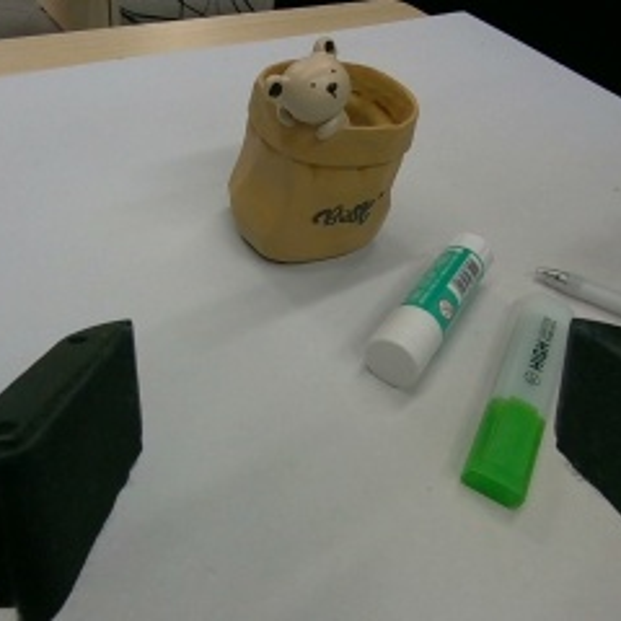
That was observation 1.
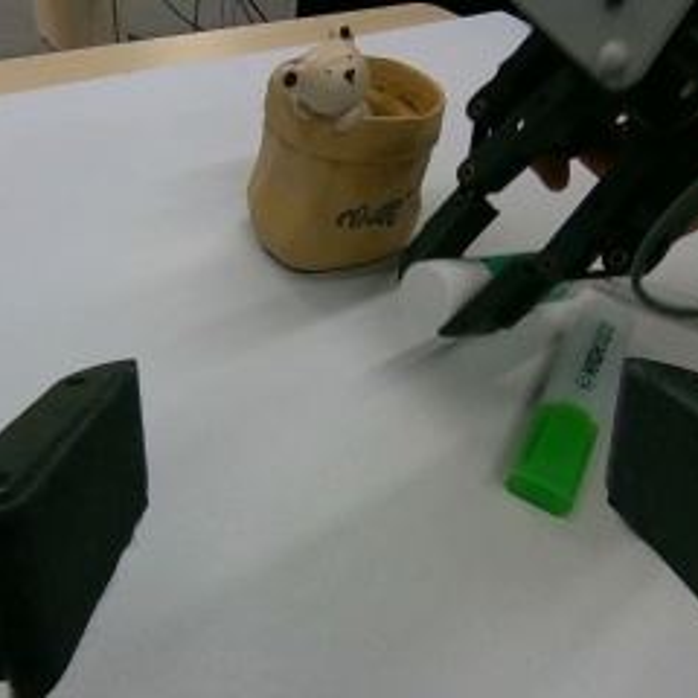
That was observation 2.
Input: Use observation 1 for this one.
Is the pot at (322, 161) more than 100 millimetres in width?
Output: No.
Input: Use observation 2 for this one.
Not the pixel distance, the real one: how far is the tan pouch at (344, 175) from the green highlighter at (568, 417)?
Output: 133 millimetres.
